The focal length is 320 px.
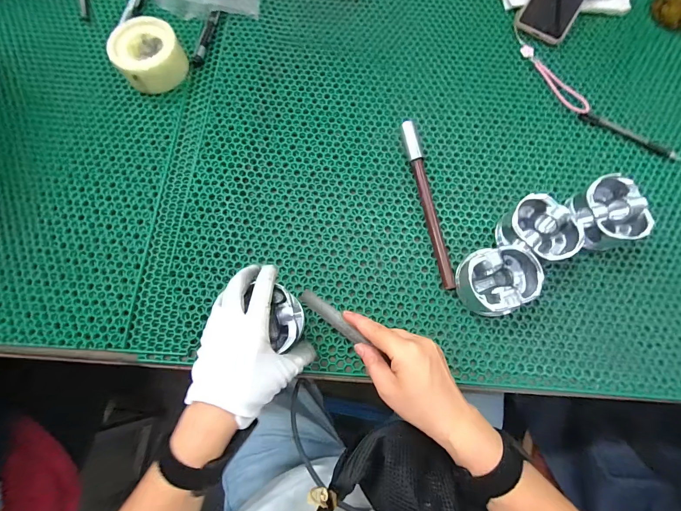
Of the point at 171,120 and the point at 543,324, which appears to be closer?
the point at 543,324

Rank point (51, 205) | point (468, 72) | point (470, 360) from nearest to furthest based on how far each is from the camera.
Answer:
point (470, 360), point (51, 205), point (468, 72)

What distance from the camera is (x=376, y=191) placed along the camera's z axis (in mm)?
451

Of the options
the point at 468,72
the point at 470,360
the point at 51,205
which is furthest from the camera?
the point at 468,72

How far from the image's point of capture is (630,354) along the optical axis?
39.1 centimetres

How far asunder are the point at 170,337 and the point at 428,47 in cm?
58.2

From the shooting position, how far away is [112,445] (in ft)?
2.246

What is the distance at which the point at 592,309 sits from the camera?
0.407 m

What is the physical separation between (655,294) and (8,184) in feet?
3.002

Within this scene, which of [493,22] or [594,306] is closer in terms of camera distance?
[594,306]

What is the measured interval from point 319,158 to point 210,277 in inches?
8.92

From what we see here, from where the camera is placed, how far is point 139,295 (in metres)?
0.412

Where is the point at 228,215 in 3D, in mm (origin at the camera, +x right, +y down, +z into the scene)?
(-154, -54, 439)

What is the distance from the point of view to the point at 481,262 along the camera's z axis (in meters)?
0.371

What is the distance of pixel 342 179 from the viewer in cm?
45.7

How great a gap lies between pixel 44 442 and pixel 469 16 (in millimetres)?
1007

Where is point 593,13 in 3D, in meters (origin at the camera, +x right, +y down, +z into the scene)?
(0.412, -0.395, 0.518)

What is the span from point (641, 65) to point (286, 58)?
1.860ft

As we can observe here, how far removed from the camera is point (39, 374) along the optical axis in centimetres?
52.3

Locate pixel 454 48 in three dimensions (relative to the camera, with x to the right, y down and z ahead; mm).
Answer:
(186, -337, 520)

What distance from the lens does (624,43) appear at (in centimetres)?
51.5

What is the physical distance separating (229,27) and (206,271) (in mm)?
407

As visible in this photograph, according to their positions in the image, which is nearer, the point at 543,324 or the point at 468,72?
the point at 543,324
